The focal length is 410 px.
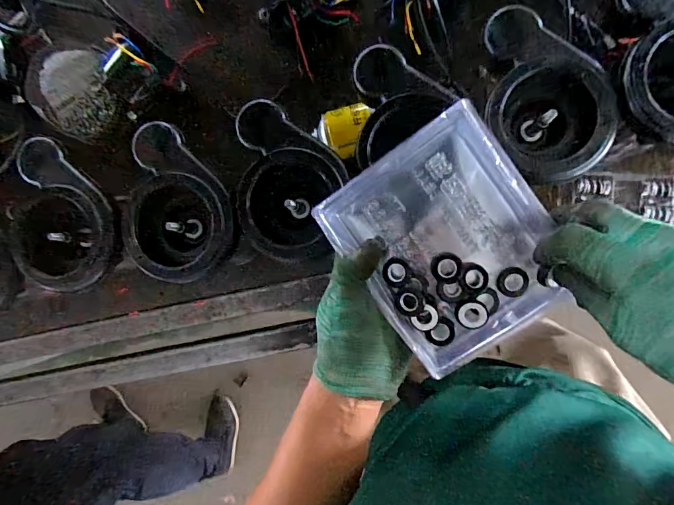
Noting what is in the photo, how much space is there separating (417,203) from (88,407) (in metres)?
1.435

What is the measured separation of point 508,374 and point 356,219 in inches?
9.93

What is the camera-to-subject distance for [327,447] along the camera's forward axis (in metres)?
0.336

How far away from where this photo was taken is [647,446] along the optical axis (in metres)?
0.341

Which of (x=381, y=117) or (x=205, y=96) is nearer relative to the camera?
(x=381, y=117)

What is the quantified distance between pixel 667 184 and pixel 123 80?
715 millimetres

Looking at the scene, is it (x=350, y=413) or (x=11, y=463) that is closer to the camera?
(x=350, y=413)

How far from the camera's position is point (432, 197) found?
0.347m

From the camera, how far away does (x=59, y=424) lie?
123.5cm

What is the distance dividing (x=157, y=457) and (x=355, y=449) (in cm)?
116.2

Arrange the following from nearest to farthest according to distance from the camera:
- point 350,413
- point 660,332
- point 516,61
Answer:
point 660,332
point 350,413
point 516,61

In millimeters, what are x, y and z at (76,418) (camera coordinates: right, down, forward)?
(-827, 527, 1293)

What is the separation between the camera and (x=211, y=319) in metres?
0.607

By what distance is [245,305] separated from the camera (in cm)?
60.5

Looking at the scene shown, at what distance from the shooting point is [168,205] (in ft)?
1.462

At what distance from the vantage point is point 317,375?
13.09 inches

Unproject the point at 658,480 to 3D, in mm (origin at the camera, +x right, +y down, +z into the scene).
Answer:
(223, 158, 282)

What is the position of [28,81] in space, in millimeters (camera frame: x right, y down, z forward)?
(-453, -250, 597)

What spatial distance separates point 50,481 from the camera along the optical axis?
3.235 feet

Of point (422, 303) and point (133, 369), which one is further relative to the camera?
point (133, 369)

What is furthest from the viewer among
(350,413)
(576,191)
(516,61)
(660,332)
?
(576,191)

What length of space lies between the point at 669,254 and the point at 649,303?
0.029m

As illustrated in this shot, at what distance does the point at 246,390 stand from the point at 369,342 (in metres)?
1.269
